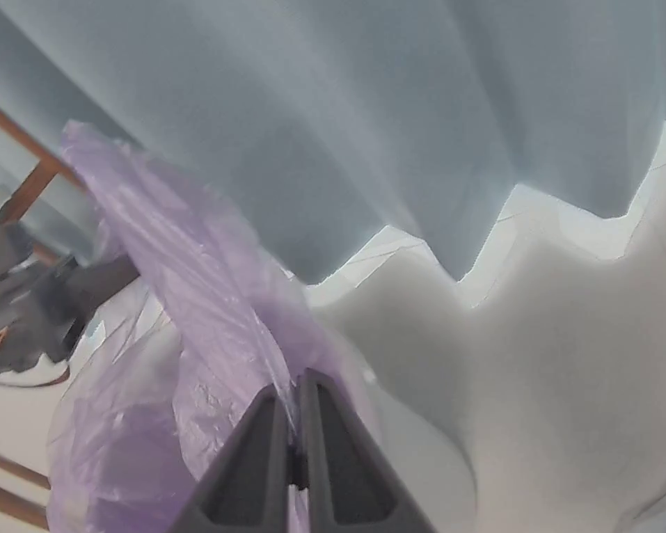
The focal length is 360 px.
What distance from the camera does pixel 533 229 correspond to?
1.302ft

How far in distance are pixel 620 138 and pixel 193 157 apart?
389mm

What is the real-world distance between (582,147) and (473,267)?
0.188m

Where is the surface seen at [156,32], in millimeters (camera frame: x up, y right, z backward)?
(204, -157, -253)

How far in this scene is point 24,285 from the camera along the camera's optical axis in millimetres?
179

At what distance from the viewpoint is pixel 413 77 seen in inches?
9.97

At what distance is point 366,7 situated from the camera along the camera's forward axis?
0.684 ft

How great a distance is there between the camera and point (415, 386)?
1.266 feet

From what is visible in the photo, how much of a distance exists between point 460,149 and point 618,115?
138 millimetres

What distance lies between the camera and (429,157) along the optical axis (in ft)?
0.956

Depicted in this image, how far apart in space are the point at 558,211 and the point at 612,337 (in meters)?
0.162

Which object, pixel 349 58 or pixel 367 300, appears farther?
pixel 367 300

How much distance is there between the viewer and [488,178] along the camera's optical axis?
0.352 metres

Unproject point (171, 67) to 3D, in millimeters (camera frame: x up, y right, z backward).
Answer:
(179, -148, -277)

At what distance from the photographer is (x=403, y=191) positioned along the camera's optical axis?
29.1cm

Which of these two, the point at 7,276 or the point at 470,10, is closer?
the point at 7,276

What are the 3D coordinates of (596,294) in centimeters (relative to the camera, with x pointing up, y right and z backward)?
(-3.7, 26.3, -32.1)

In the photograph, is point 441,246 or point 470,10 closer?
point 470,10

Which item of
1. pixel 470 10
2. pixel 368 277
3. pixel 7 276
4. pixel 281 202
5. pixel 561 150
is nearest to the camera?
pixel 7 276

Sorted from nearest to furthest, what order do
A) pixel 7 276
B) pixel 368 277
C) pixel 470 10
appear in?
pixel 7 276
pixel 470 10
pixel 368 277

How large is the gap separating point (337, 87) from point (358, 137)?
42mm

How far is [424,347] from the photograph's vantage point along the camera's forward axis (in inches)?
15.87

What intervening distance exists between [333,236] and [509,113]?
0.253 meters
